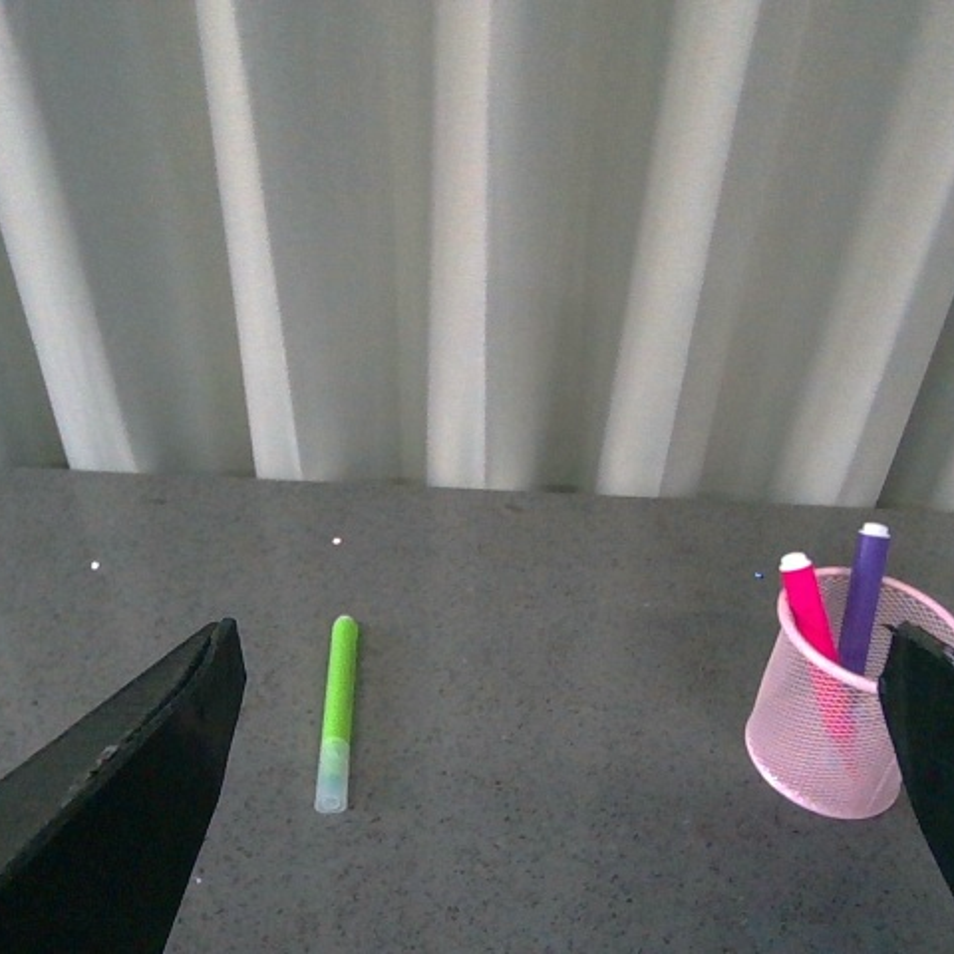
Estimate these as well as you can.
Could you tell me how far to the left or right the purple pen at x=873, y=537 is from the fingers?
187 millimeters right.
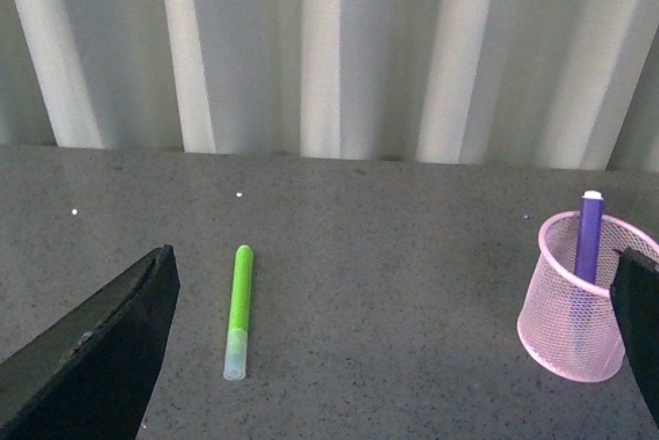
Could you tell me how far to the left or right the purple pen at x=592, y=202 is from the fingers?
181 millimeters right.
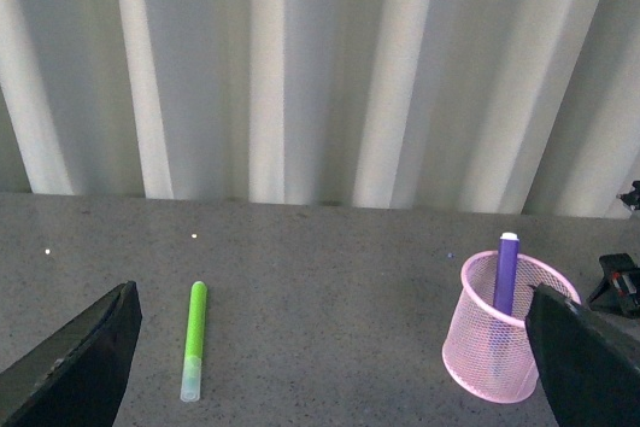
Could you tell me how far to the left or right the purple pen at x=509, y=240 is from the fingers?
180 millimeters right.
